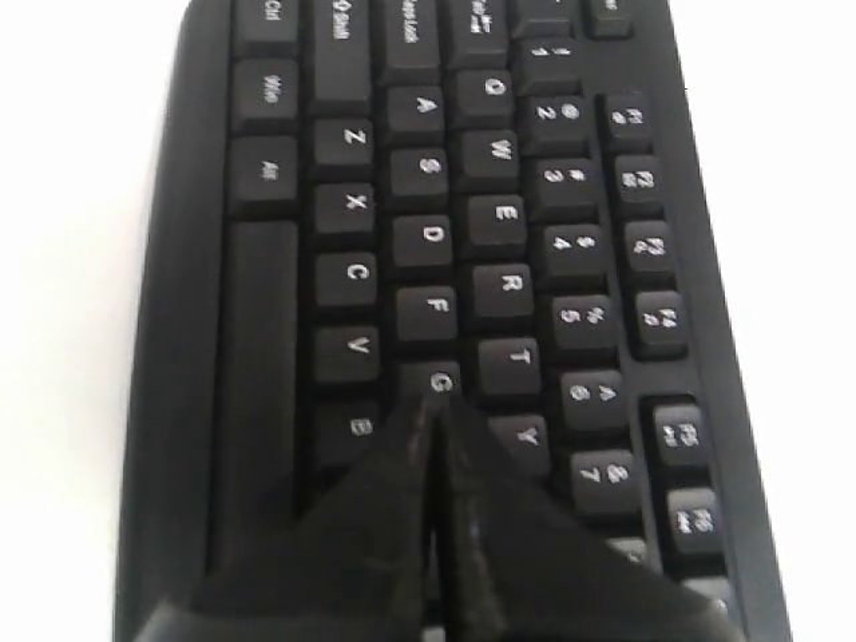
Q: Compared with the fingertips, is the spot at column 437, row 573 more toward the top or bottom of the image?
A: bottom
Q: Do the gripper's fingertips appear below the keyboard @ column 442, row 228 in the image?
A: yes
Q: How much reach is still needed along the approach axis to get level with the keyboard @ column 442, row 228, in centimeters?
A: approximately 5.8 centimeters
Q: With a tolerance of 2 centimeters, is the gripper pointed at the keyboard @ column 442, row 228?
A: no
